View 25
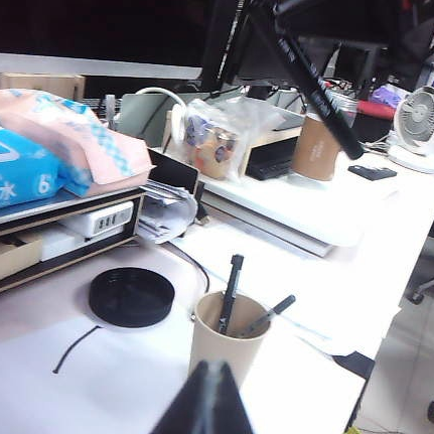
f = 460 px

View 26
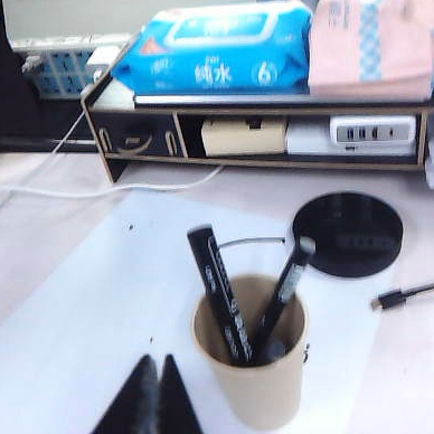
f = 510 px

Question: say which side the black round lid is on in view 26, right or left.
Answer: right

